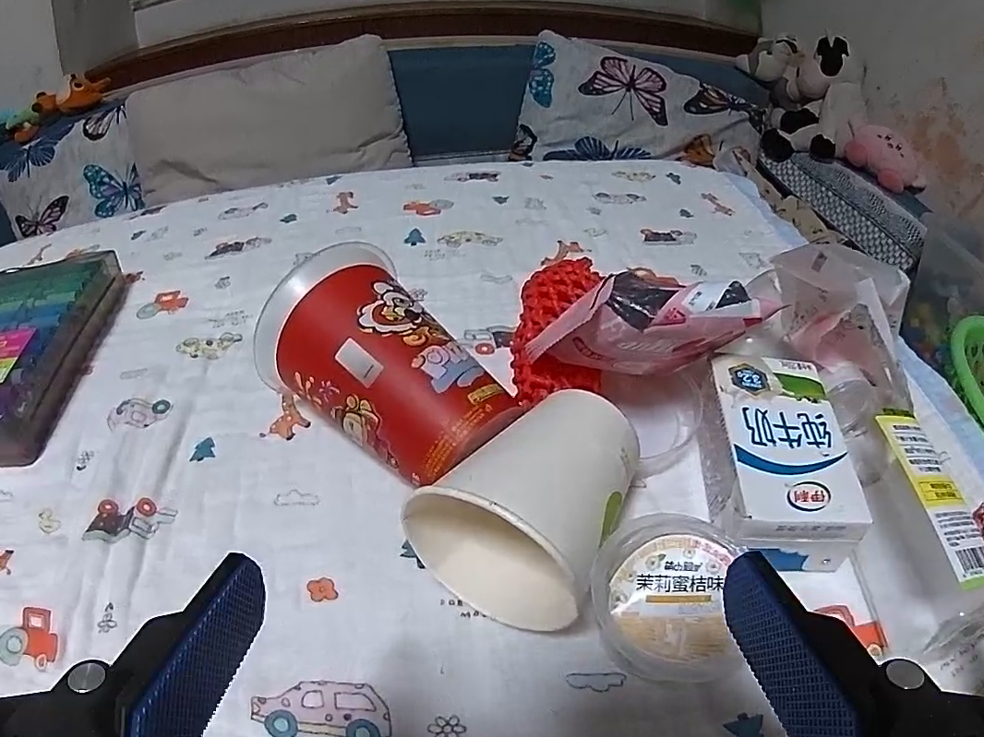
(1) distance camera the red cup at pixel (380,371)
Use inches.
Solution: 9.2 in from the camera.
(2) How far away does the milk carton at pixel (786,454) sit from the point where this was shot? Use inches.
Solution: Looks like 8.9 in.
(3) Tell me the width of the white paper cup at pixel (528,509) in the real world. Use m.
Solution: About 0.064 m, judging by the image.
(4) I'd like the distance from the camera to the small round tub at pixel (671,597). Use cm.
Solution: I'd say 19.9 cm.
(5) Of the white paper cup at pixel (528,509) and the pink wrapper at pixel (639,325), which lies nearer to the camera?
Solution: The white paper cup is nearer.
